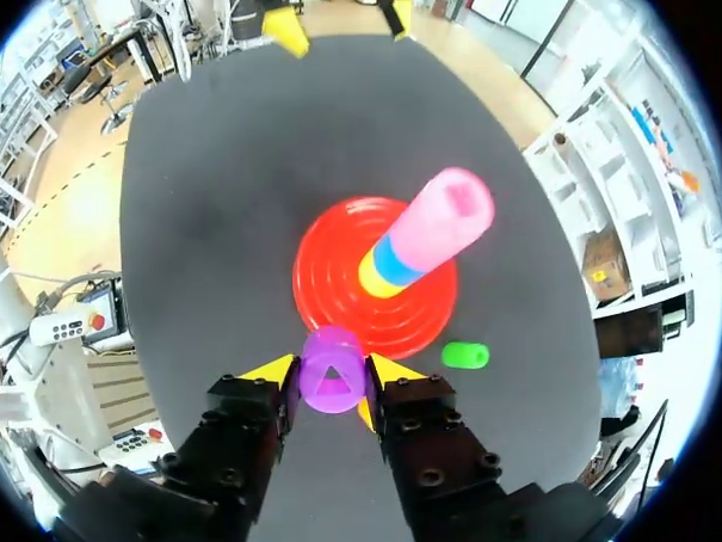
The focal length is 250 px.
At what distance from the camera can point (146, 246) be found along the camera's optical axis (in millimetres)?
225

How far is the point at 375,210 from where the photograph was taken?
25.9 cm

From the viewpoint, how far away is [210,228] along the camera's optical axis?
24.6 cm

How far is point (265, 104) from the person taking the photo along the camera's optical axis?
29.9cm

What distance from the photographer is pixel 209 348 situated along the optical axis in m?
0.218

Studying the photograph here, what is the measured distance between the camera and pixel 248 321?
0.232 meters

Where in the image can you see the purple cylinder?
(329, 370)

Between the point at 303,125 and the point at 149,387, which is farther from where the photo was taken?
the point at 303,125

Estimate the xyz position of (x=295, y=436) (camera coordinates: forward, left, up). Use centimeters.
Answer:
(21.2, 6.4, -17.0)

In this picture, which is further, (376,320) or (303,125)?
(303,125)

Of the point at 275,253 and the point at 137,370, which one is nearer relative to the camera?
the point at 275,253

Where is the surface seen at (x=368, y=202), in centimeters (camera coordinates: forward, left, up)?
(26.1, -0.8, 7.3)

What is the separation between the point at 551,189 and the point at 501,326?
1.395m

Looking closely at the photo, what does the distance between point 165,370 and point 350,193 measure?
29.7 cm

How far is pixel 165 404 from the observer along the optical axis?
19.0cm

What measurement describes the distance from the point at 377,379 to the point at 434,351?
0.187 m

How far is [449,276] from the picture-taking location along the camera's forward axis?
256 mm

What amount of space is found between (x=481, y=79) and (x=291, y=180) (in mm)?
2436
